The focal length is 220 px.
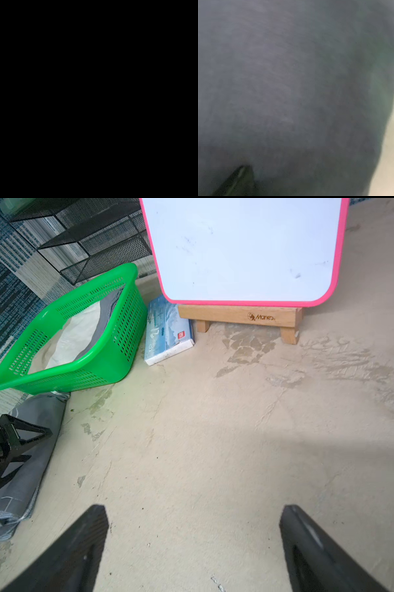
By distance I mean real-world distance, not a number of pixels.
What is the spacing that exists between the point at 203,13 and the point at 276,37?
0.028m

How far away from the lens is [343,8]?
3.78 inches

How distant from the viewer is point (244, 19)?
0.092m

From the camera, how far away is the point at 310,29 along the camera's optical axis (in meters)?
0.095

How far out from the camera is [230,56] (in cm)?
9.4

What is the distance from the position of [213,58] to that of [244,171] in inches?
1.73

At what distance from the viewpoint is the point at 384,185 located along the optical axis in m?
0.117

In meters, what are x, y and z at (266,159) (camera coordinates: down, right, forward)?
(0.023, -0.011, 0.101)

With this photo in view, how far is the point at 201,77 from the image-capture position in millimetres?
94

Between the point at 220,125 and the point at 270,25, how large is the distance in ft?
0.138

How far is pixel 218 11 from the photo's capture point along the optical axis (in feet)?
0.295

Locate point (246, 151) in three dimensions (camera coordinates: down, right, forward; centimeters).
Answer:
(1.9, -1.9, 9.9)

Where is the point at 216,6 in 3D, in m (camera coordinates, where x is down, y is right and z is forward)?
(-0.034, -0.031, 0.090)

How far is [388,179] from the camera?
0.117 metres

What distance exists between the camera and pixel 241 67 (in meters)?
0.094
